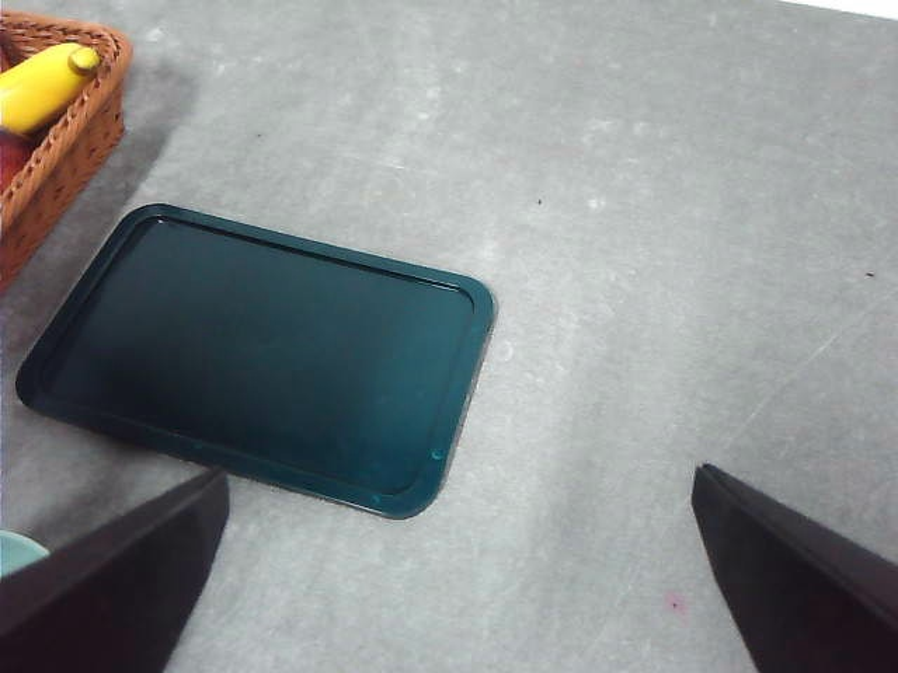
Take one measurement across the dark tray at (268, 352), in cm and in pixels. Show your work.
True size ≈ 27.3 cm
Edge pixels: (69, 295), (467, 408)
Apparent size = sqrt((467 - 69)^2 + (408 - 295)^2) = 414 px
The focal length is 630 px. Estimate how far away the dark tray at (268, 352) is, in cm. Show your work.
Depth = focal length * true size / apparent size = 630 * 27.3 / 414 = 41.5 cm
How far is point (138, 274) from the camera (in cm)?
42.9
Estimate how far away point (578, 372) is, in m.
0.40
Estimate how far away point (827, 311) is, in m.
0.41
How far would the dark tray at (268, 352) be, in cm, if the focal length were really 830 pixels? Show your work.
Depth = focal length * true size / apparent size = 830 * 27.3 / 414 = 54.7 cm
